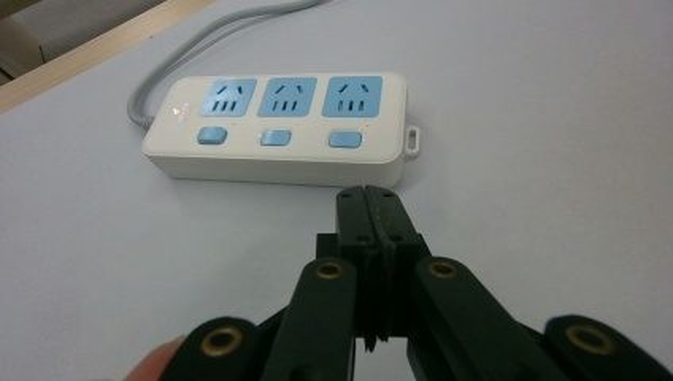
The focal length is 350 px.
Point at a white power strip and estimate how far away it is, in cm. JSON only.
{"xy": [297, 129], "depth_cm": 20.5}
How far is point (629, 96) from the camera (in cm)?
22.2
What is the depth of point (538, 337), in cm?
6.0
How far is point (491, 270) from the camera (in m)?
0.179
